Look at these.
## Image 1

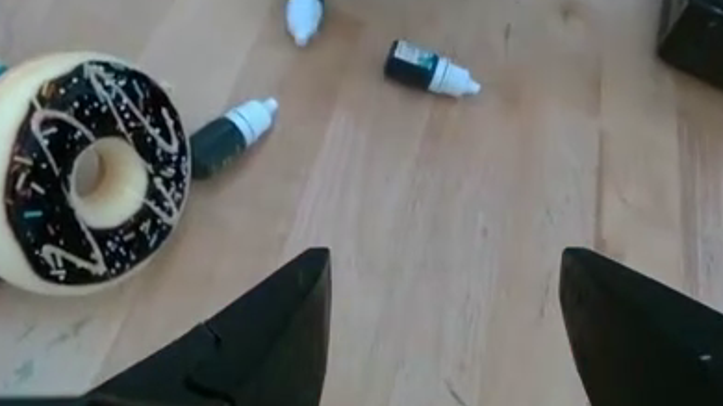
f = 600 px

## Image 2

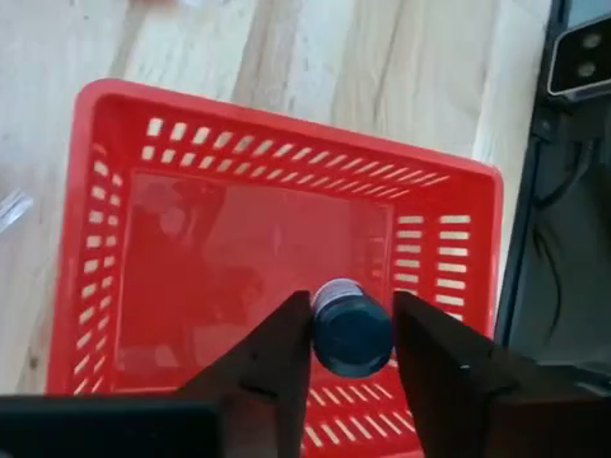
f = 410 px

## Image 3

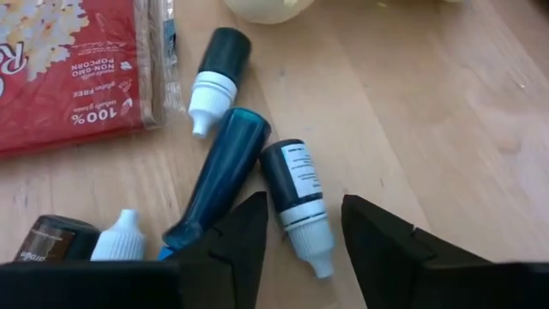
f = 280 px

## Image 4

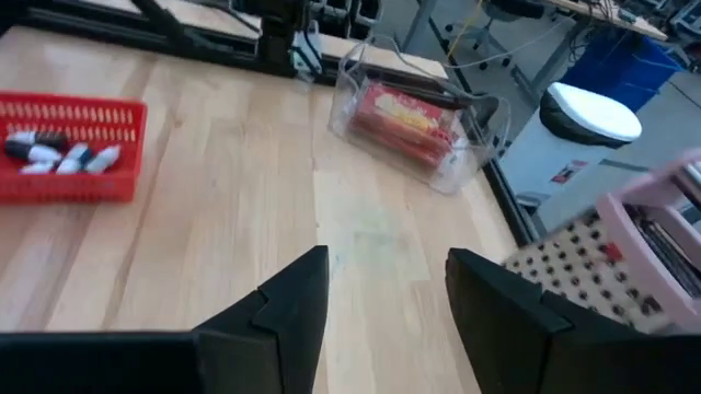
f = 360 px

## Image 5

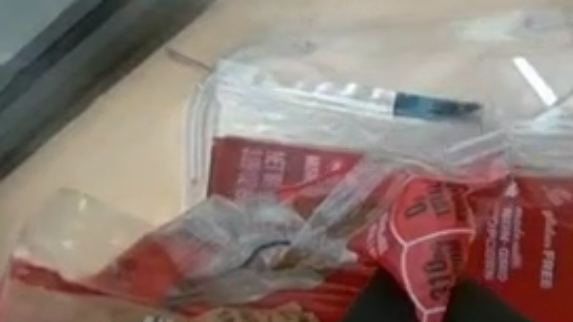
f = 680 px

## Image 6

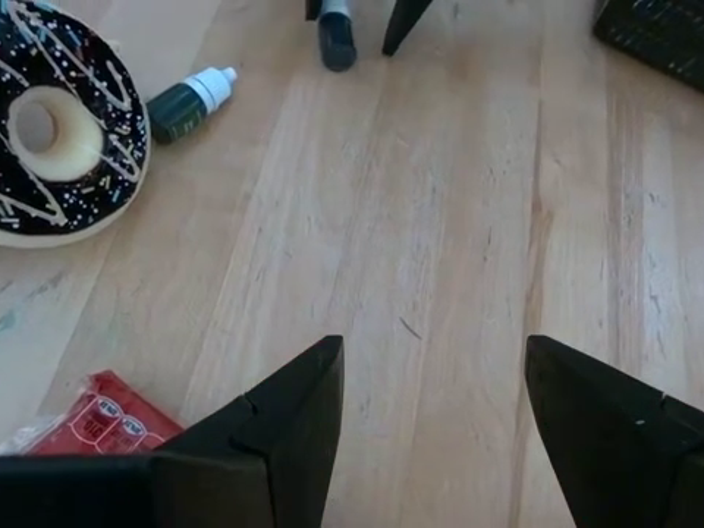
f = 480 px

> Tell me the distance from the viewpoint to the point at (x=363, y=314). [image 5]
about 8.4 cm
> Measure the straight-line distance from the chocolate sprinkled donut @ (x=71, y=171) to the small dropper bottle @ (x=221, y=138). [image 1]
about 7.1 cm
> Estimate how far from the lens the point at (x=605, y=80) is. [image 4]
about 251.4 cm
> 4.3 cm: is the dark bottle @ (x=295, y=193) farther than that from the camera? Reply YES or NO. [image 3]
YES
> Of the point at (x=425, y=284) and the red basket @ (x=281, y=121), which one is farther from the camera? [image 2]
the point at (x=425, y=284)
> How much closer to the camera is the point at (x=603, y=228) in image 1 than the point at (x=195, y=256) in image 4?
7.6 cm
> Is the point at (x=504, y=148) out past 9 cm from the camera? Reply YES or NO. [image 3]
YES
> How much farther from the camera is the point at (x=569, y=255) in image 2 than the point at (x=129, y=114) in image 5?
22.8 cm
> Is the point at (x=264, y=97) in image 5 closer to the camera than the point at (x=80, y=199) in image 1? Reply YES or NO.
YES
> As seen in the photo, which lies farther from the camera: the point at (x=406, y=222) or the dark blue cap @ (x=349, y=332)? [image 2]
the point at (x=406, y=222)
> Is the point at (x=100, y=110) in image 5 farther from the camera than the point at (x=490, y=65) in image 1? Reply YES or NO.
NO
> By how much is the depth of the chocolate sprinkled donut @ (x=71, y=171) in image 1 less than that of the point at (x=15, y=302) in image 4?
10.2 cm
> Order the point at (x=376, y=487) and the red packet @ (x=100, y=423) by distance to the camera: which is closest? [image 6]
the red packet @ (x=100, y=423)
